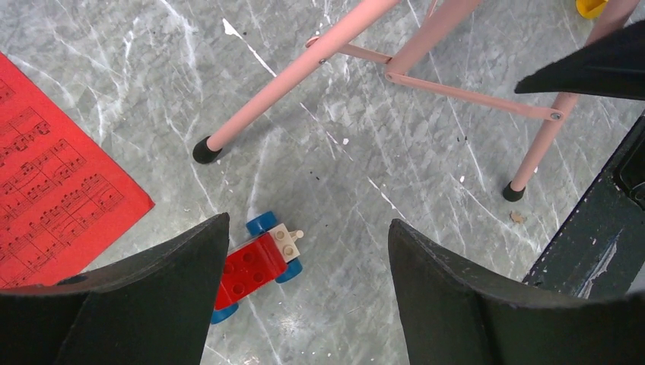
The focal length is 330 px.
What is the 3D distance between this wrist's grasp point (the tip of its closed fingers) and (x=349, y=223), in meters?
0.186

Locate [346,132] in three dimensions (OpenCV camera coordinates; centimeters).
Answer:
(2.6, -5.4, 34.3)

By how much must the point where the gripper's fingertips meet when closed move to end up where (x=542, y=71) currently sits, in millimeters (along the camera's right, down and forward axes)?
(143, -87, 52)

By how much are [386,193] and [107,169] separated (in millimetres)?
263

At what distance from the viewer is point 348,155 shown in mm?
340

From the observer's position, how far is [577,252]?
0.396 m

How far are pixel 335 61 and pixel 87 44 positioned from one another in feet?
0.764

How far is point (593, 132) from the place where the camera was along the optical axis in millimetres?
430

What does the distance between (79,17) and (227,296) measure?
282 millimetres

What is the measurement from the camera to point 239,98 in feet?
1.050

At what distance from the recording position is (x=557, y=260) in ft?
1.270

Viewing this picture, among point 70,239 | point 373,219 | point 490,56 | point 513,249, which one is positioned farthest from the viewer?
point 490,56

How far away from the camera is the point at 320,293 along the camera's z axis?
315 millimetres

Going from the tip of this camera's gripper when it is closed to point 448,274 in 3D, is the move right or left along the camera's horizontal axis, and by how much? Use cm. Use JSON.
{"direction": "right", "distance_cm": 3.9}

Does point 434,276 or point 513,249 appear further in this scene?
point 513,249

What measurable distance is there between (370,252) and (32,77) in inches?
13.43

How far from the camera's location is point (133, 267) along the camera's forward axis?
0.281 ft

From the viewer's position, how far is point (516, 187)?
35.8cm

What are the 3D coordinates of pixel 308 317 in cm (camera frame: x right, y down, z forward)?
(-1.2, 12.5, 30.9)

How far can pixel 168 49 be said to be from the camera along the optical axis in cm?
30.9

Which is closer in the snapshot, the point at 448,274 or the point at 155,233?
the point at 448,274

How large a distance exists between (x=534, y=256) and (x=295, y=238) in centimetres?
28.8

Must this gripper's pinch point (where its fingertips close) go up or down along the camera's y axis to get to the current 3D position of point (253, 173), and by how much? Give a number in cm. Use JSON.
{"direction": "up", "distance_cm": 2.8}

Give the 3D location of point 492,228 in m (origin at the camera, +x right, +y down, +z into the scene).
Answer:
(0.195, 0.050, 0.372)

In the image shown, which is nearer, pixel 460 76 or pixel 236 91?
pixel 236 91

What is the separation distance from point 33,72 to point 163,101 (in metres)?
0.105

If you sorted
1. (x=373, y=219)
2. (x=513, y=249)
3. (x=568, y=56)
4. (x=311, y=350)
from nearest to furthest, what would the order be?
(x=568, y=56)
(x=311, y=350)
(x=373, y=219)
(x=513, y=249)
